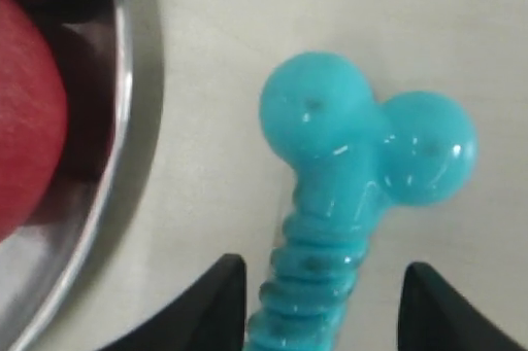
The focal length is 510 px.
To center the red ball @ x=15, y=117 on the tool axis, the gripper moves 0.061m left and 0.047m up.
The camera sees the red ball @ x=15, y=117 at a depth of 0.103m.
